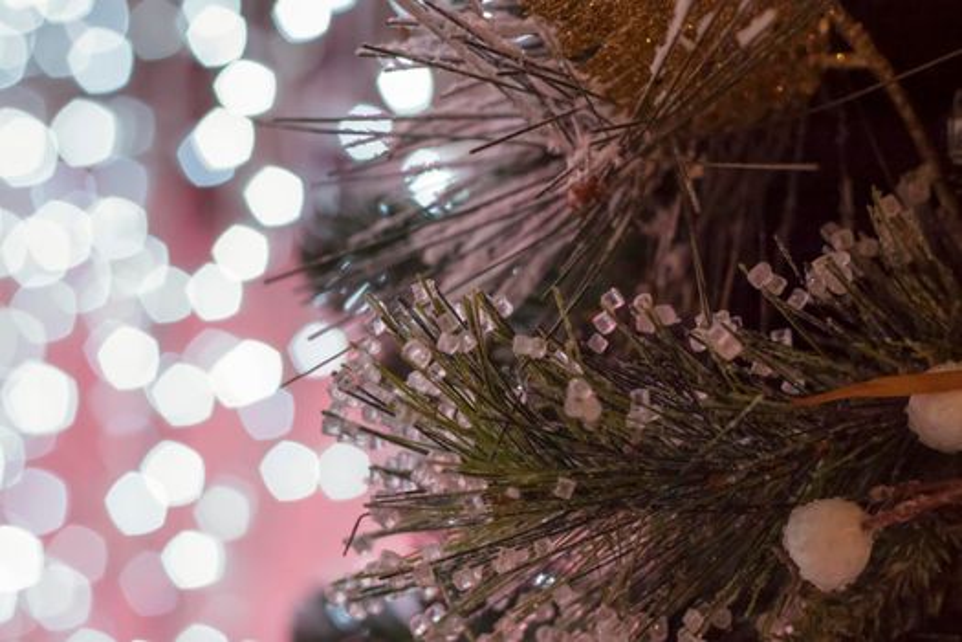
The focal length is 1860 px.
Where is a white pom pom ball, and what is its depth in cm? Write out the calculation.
Position in the image: (829, 542)
Edge pixels: (812, 503), (845, 586)
Size in the image = √((845 − 812)² + (586 − 503)²) = 89 px
Actual size ≈ 1.5 cm
Distance from the camera = focal length × actual size / size in the image = 1860 × 1.5 / 89 = 31.3 cm
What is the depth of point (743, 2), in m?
0.33
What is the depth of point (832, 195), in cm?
35.6
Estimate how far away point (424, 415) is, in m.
0.32
